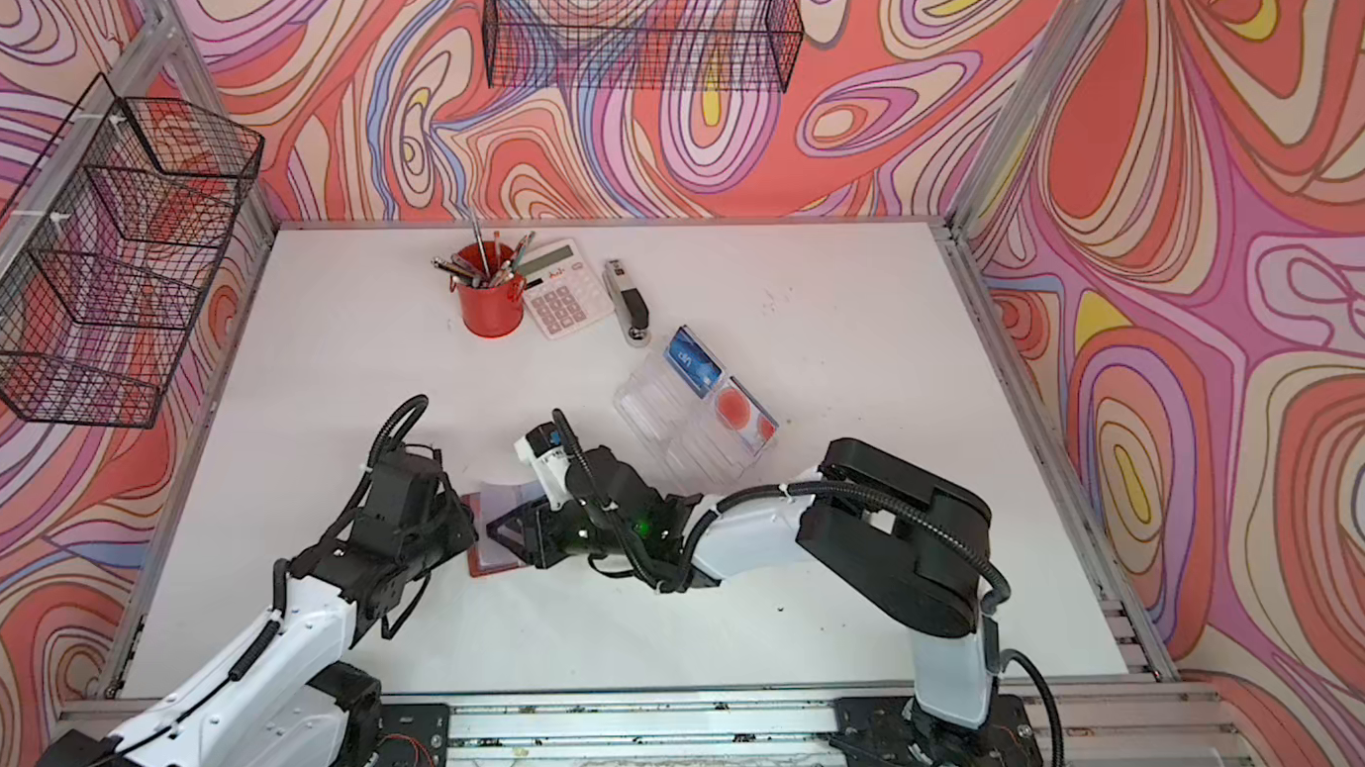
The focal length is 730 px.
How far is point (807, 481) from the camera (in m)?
0.566
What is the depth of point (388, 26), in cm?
101.5
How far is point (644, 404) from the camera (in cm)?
97.6
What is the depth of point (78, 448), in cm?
81.2
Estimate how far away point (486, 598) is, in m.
0.855
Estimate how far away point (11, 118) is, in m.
0.722
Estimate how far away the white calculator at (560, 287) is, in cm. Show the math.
Endpoints: (538, 243), (582, 331)
Real span: about 16.0 cm
Span in the image = sqrt((582 - 538)^2 + (331 - 243)^2) = 98 px
Distance = focal length * real span / span in the image = 730 * 16.0 / 98 = 119.2 cm
